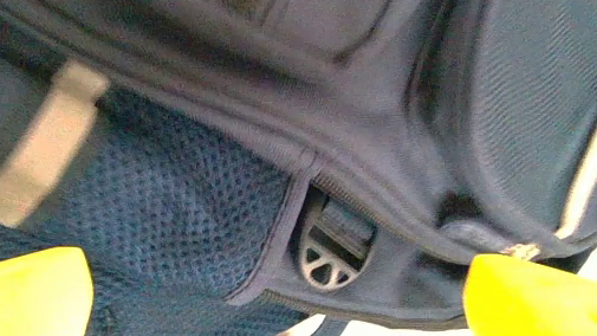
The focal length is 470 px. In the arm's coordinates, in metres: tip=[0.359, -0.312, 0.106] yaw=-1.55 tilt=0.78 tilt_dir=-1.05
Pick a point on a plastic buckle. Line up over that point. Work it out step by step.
Plastic buckle: pixel (329, 254)
Going straight down, the gripper lands at: (183, 252)
Error right in the picture ≈ 0.059 m
Error up in the picture ≈ -0.015 m
Picture right, in the arm's axes = (cos(yaw), sin(yaw)) = (cos(-1.55), sin(-1.55)) = (0.021, -1.000)
Picture up, in the arm's axes = (-sin(yaw), cos(yaw)) = (1.000, 0.021)
Move = error right · picture right + error up · picture up = 0.059 · (0.021, -1.000) + (-0.015) · (1.000, 0.021) = (-0.014, -0.059) m
New position = tip + move = (0.359, -0.312) + (-0.014, -0.059) = (0.345, -0.371) m
Distance to move = √((-0.014)² + (-0.059)²) = 0.061 m
Already lined up (within 0.02 m)? 0.061 ≥ 0.02, so no
